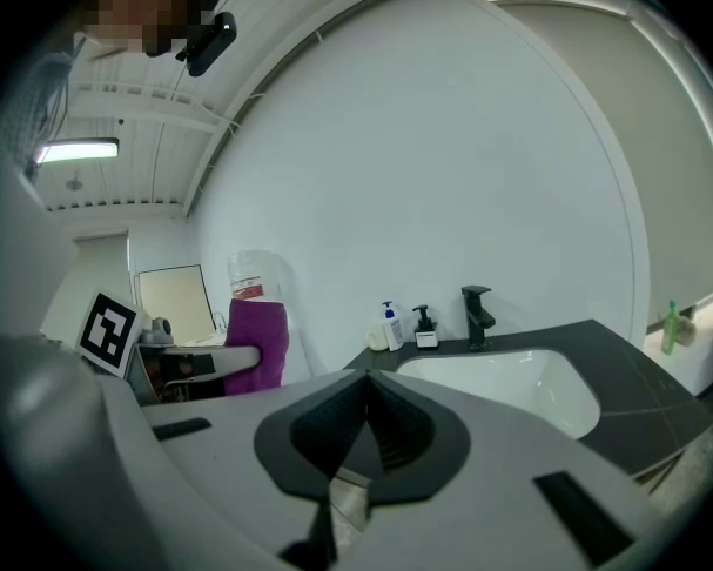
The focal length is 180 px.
Q: Measure how far the spot at pixel 443,283 and the dispenser at 426,329 are from each other. In centimetres, please.
A: 16.4
Q: Nearer to camera: the spot at pixel 260,241, or the spot at pixel 512,313?
A: spot at pixel 512,313
Q: Which is farther out, the spot at pixel 473,337 or the dispenser at 426,329?
A: dispenser at 426,329
